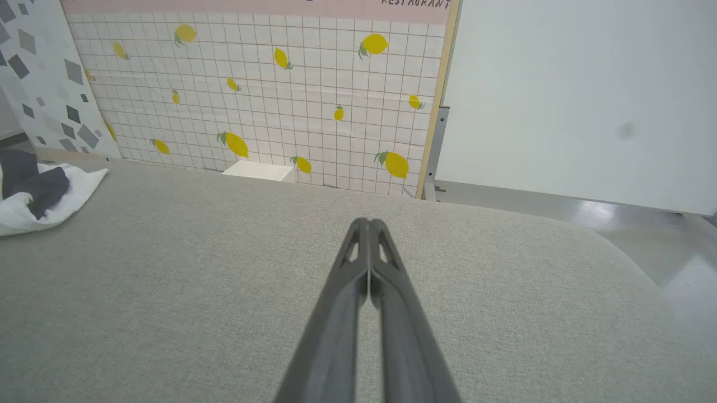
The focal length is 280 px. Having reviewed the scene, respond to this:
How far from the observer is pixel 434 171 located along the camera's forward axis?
3.514 feet

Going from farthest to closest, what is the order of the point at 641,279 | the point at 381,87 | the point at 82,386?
1. the point at 381,87
2. the point at 641,279
3. the point at 82,386

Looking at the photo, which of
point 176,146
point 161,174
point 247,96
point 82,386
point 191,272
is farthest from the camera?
point 176,146

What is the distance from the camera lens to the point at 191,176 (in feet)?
1.56

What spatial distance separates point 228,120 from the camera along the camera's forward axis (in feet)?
3.16

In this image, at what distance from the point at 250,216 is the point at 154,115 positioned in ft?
3.08

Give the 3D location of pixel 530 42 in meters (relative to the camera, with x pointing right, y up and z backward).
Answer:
(0.530, 0.480, -0.821)

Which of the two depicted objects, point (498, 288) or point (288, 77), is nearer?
point (498, 288)

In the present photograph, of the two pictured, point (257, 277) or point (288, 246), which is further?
point (288, 246)

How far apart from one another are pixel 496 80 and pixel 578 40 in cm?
24.5

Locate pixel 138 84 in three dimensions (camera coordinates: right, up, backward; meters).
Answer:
(-0.782, 0.409, -0.956)

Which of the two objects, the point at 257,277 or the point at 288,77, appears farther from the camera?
the point at 288,77

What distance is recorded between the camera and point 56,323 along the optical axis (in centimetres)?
23.0

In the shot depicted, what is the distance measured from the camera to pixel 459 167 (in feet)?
3.51

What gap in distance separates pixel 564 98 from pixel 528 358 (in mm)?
957

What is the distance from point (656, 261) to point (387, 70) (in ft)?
3.58

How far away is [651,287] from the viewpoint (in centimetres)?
32.7

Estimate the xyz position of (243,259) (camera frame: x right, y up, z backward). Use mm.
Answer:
(-126, -67, -305)

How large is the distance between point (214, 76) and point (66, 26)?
0.57 m

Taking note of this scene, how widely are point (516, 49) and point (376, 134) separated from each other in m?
0.51

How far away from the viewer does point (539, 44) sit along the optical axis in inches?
32.28

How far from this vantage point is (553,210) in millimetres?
1097

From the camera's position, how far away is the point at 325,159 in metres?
0.97
